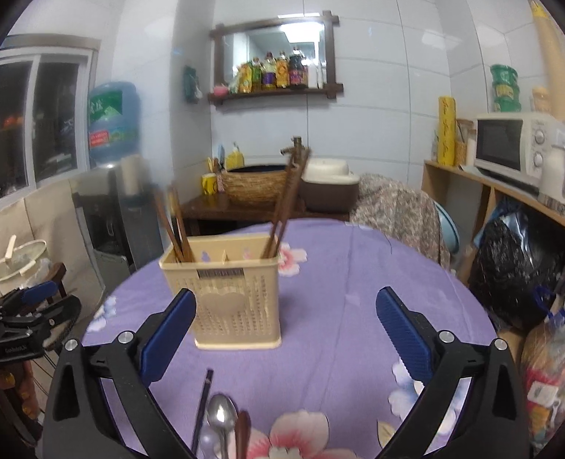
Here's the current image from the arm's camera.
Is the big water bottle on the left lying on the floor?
No, it's upright on a dispenser.

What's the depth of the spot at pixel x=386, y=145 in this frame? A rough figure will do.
Roughly 1105 mm

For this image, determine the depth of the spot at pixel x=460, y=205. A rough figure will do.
Roughly 954 mm

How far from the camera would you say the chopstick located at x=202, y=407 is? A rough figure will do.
Roughly 200 mm

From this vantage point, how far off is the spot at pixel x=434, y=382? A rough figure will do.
Roughly 42 mm

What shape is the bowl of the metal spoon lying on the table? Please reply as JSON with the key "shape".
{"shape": "oval"}

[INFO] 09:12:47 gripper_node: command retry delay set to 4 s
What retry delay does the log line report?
4 s

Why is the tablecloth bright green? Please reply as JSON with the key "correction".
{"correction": "The tablecloth is not green; it is purple with a floral pattern."}

